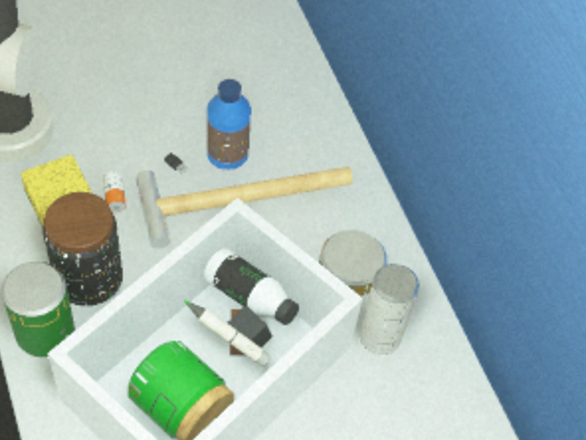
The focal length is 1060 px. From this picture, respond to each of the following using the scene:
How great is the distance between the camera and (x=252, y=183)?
1.42m

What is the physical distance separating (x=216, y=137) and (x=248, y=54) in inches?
8.80

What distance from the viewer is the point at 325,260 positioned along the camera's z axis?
53.09 inches

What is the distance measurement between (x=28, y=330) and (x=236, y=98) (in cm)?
39.7

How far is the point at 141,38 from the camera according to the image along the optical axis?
5.225 ft

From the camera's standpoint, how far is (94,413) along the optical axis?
1168 millimetres

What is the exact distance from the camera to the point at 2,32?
1298 mm

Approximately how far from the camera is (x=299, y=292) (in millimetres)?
1292

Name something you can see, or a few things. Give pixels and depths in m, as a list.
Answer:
- bottle [228, 127]: 1.391 m
- jar [84, 246]: 1.218 m
- can [353, 258]: 1.353 m

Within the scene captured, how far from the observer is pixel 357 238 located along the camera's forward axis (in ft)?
4.50

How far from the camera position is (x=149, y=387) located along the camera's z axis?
1179 millimetres

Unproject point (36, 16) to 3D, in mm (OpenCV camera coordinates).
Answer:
(-385, -304, 1604)

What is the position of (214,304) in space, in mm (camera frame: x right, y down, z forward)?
(-99, 106, 1337)

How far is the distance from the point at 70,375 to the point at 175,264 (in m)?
0.18
